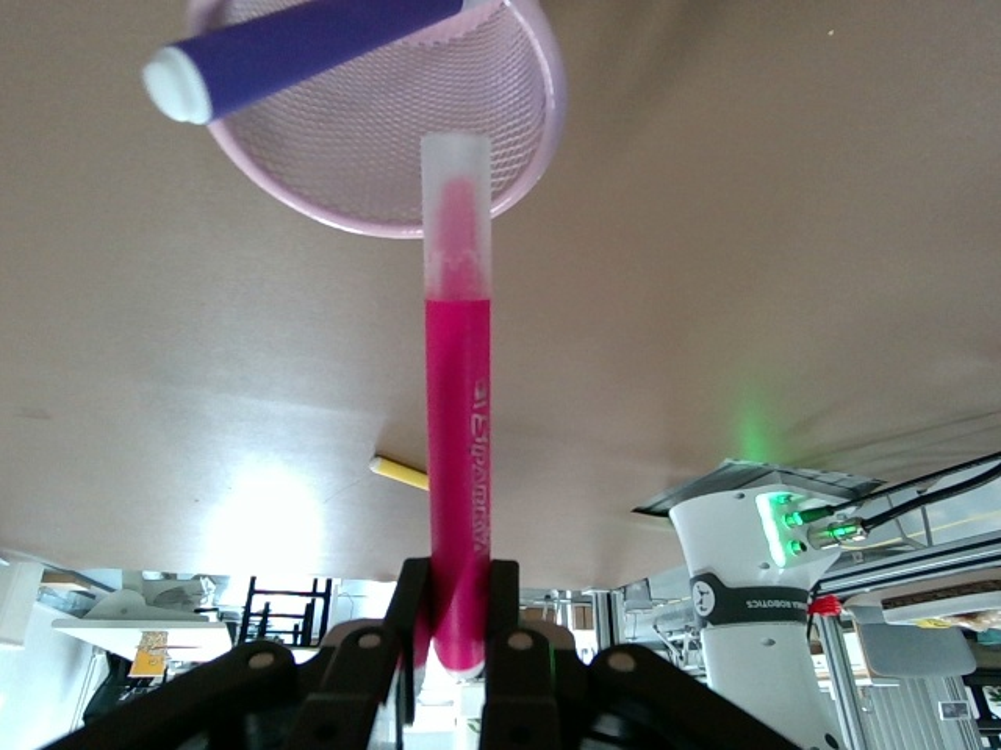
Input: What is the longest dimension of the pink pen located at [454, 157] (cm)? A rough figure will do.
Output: 12
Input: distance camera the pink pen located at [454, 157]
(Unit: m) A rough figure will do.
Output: 0.12
